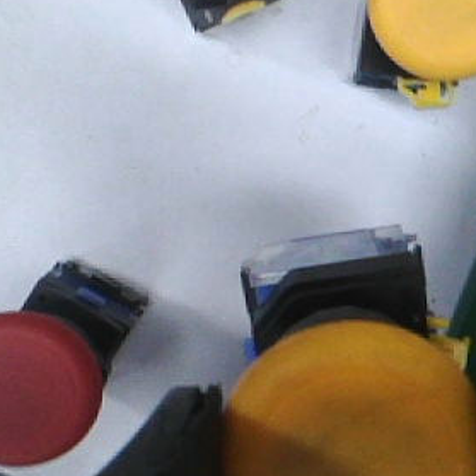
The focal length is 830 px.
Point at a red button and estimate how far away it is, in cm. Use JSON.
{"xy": [16, 383], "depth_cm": 19.6}
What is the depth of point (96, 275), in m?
0.267
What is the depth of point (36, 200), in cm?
26.4
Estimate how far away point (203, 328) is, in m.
0.274
